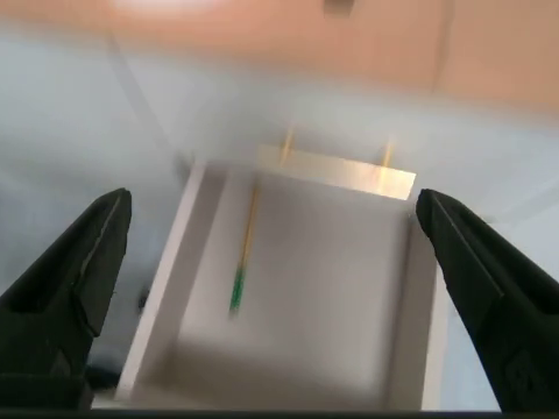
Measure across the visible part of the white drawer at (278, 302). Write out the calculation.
Physical size ≈ 35.6 cm
Edges: (154, 283), (445, 329)
Apparent size = √((445 − 154)² + (329 − 283)²) = 295 px
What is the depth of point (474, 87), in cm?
24.1
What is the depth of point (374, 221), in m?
0.625
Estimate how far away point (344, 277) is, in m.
0.606
